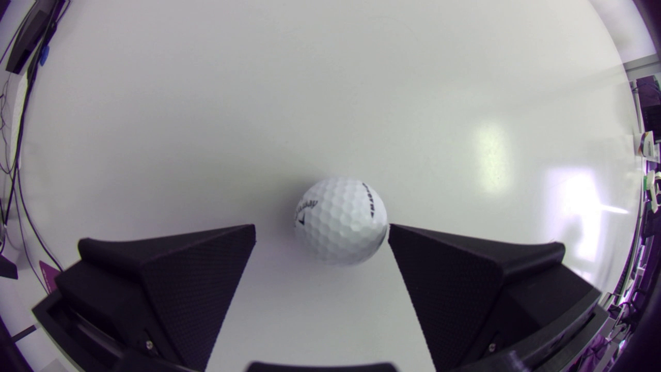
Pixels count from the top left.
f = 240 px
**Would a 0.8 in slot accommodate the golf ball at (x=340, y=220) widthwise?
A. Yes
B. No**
B

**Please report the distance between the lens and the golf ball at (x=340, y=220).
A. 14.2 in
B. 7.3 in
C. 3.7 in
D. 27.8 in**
C

